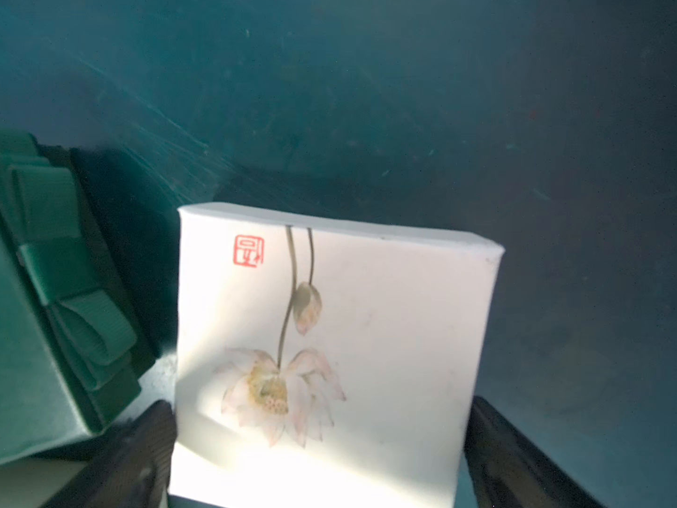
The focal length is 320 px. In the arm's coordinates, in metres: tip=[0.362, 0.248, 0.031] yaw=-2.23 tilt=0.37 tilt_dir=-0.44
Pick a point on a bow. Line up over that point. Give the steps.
Bow: pixel (59, 268)
Going straight down, the gripper lands at: (325, 430)
Error right in the image: about -0.072 m
Error up in the image: about 0.045 m
Image right, in the arm's axes = (cos(yaw), sin(yaw)) = (cos(-2.23), sin(-2.23)) = (-0.612, -0.790)
Image up, in the arm's axes = (-sin(yaw), cos(yaw)) = (0.790, -0.612)
Move = error right * image right + error up * image up = -0.072 * (-0.612, -0.790) + 0.045 * (0.790, -0.612) = (0.080, 0.029) m
New position = tip + move = (0.362, 0.248) + (0.080, 0.029) = (0.442, 0.277) m
Length of the move = sqrt(0.080^2 + 0.029^2) = 0.085 m
Lined up already (within 0.02 m)? 0.085 >= 0.02, so no
